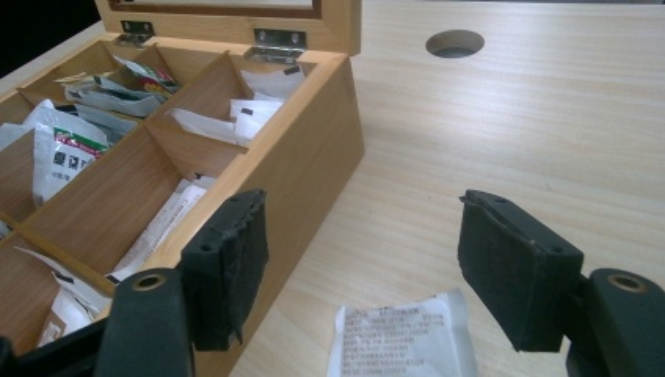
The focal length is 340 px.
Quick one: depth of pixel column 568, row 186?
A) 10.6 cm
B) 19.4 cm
B
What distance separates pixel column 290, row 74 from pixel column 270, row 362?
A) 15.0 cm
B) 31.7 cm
A
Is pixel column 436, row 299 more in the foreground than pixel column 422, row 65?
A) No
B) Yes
B
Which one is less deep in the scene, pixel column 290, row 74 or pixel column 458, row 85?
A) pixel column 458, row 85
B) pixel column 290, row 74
B
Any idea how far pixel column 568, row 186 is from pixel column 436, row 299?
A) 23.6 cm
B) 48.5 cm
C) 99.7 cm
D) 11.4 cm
D
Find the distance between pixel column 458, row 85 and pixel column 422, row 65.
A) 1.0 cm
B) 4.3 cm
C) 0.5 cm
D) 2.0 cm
B
